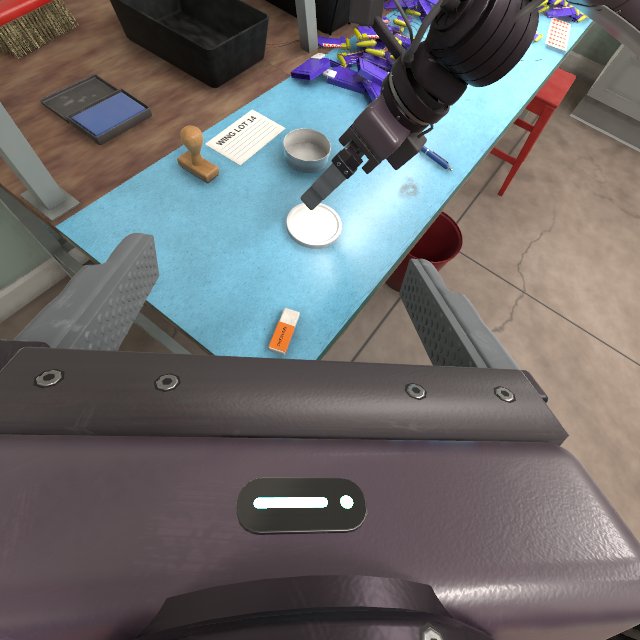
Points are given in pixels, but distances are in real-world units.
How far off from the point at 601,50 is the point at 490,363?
126.05 inches

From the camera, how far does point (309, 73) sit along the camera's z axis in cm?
69.4

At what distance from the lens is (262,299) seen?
0.490 m

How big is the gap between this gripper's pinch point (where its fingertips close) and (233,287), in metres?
0.348

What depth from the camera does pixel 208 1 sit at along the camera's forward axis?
2.364 ft

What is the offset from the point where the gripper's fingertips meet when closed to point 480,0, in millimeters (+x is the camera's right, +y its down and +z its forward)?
(133, -211, 101)

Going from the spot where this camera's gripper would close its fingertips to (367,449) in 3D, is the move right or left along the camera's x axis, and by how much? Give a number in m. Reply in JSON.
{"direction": "right", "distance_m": 0.023}

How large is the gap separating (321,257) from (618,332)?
1.564 meters

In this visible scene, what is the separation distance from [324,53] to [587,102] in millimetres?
2112

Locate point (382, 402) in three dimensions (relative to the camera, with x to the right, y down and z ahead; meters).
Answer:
(0.013, 0.017, 0.072)

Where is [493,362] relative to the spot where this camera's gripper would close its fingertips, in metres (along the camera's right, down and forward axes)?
(0.067, 0.037, -0.054)

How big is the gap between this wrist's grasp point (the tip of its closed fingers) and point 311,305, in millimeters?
333

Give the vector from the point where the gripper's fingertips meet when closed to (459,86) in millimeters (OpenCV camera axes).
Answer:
(145, -193, 170)

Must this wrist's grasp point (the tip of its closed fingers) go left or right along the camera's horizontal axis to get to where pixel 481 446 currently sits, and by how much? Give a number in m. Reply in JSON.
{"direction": "right", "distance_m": 0.045}

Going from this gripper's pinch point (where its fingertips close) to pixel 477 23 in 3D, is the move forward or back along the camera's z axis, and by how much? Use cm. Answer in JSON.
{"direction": "forward", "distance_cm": 10.8}

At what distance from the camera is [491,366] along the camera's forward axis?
4.17 inches

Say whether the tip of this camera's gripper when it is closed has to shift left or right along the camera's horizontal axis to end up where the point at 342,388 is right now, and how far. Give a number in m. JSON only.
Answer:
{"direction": "right", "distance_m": 0.020}

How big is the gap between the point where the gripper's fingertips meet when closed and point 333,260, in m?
0.379

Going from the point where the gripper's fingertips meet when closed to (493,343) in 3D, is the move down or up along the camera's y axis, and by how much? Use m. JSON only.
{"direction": "down", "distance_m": 0.032}

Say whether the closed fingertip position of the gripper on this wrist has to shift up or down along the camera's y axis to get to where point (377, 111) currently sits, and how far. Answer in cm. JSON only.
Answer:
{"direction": "up", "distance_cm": 17.2}
